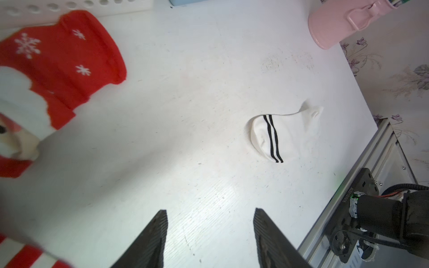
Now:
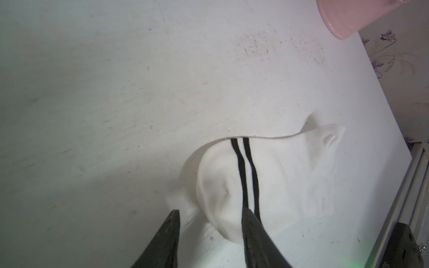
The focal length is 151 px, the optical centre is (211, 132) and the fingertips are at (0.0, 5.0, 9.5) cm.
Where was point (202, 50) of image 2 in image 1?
[246, 70]
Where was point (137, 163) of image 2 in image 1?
[226, 125]
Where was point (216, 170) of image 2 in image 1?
[258, 130]
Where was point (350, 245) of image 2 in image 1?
[328, 175]
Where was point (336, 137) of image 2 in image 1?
[318, 112]
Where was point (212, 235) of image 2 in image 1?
[258, 159]
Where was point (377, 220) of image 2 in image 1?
[348, 165]
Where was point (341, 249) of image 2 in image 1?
[323, 176]
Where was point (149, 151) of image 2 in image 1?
[230, 121]
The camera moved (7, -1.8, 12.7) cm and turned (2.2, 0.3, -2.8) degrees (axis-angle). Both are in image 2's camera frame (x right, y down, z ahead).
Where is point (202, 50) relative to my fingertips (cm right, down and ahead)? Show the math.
Same point in image 1: (246, 70)
Lens distortion: small
Corrected for the turn = (246, 70) rotated by (-2.2, -0.3, 2.8) degrees = (247, 78)
Disparity in x = 247 - 202 = 45 px
Pixels from centre = 247 - 211 = 36 px
Depth = (focal length * move right - pixels from centre * move ahead) / disparity = (151 * 7 - 36 * 12.7) / 45 = (1057 - 457.2) / 45 = 599.8 / 45 = 13.3 cm
Right of the camera: about -0.8 cm
Down from the camera: about -6.7 cm
From the fingertips = (right, down, depth) - fingertips = (-0.8, -6.7, 13.3) - (0.0, 5.0, 9.5) = (-0.8, -11.7, 3.8) cm
Between the fingers? no
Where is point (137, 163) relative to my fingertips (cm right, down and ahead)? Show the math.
Same point in image 1: (226, 125)
Lens distortion: small
Corrected for the turn = (226, 125) rotated by (-2.2, -0.3, 2.8) degrees = (225, 132)
Disparity in x = 225 - 137 = 88 px
Pixels from centre = 225 - 211 = 14 px
Depth = (focal length * move right - pixels from centre * move ahead) / disparity = (151 * 7 - 14 * 12.7) / 88 = (1057 - 177.8) / 88 = 879.2 / 88 = 10.0 cm
Right of the camera: about -5.0 cm
Down from the camera: about 1.9 cm
From the fingertips = (right, down, depth) - fingertips = (-5.0, 1.9, 10.0) - (0.0, 5.0, 9.5) = (-5.0, -3.1, 0.5) cm
Between the fingers? no
